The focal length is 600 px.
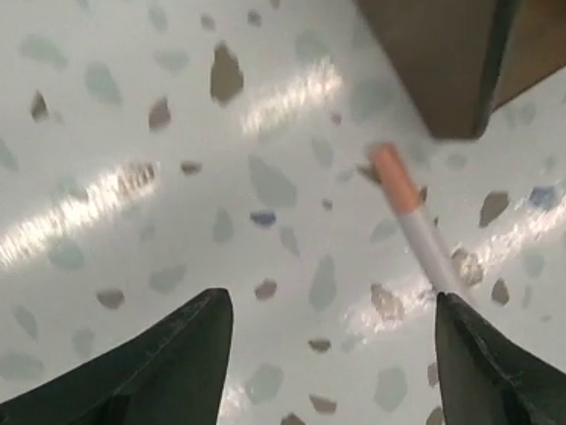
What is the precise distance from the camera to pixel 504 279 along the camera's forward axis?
0.889 ft

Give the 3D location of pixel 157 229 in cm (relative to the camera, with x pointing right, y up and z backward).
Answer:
(-5.3, -0.7, -26.5)

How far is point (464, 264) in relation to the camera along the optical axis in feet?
0.885

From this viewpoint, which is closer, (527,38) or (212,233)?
(527,38)

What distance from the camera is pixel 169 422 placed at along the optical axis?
4.03 inches

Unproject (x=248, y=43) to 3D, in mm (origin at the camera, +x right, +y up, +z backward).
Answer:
(-14, 73, -258)

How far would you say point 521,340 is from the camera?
274mm

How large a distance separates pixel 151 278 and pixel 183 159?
53mm

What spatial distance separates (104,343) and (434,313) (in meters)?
0.147

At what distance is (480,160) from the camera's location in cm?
26.5

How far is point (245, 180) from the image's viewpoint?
26.4 cm

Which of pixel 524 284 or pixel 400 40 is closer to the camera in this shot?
pixel 400 40

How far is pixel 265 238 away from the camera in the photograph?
0.875 feet

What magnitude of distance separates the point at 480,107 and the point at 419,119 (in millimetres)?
70

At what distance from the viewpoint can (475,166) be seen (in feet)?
0.870

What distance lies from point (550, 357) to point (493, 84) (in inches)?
6.29

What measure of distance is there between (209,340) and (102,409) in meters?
0.048

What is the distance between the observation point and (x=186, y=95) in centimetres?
26.0

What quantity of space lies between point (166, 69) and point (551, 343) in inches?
8.60

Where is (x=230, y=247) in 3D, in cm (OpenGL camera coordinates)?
(-2.2, -1.5, -26.7)
